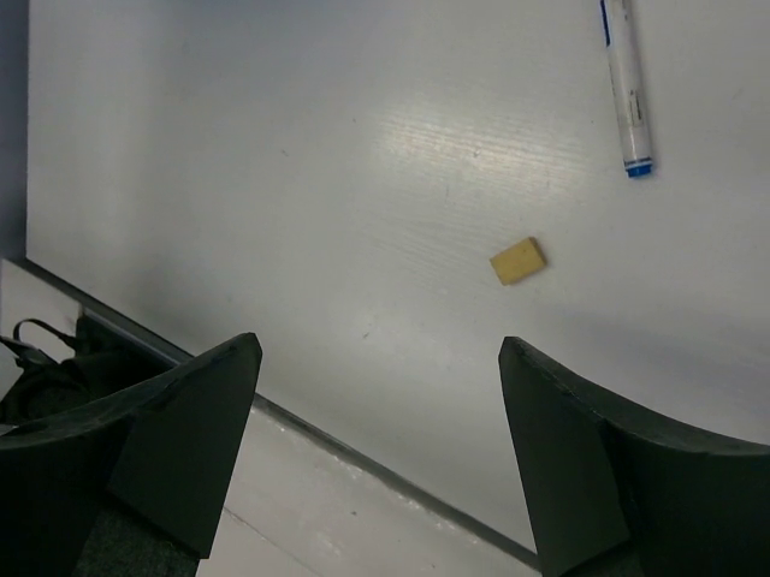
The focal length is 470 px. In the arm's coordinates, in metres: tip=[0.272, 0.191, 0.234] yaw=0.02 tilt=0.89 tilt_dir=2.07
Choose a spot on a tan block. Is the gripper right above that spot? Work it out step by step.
Tan block: at (522, 259)
Spot straight below the gripper: (535, 284)
Error right in the image ≈ -0.007 m
Error up in the image ≈ 0.018 m
Image right, in the arm's axes = (cos(yaw), sin(yaw)) = (cos(0.02), sin(0.02)) = (1.000, 0.020)
Image up, in the arm's axes = (-sin(yaw), cos(yaw)) = (-0.020, 1.000)
Move = error right · image right + error up · image up = -0.007 · (1.000, 0.020) + 0.018 · (-0.020, 1.000) = (-0.007, 0.018) m
New position = tip + move = (0.272, 0.191) + (-0.007, 0.018) = (0.265, 0.209) m
Distance to move = √((-0.007)² + 0.018²) = 0.019 m
Lined up (within 0.02 m)? 0.019 < 0.02, so yes
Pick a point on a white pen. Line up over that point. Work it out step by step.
White pen: at (616, 23)
Spot straight below the gripper: (535, 284)
Error right in the image ≈ 0.046 m
Error up in the image ≈ 0.159 m
Image right, in the arm's axes = (cos(yaw), sin(yaw)) = (cos(0.02), sin(0.02)) = (1.000, 0.020)
Image up, in the arm's axes = (-sin(yaw), cos(yaw)) = (-0.020, 1.000)
Move = error right · image right + error up · image up = 0.046 · (1.000, 0.020) + 0.159 · (-0.020, 1.000) = (0.043, 0.160) m
New position = tip + move = (0.272, 0.191) + (0.043, 0.160) = (0.315, 0.351) m
Distance to move = √(0.043² + 0.160²) = 0.166 m
Lined up before the move (within 0.02 m)? 0.166 ≥ 0.02, so no
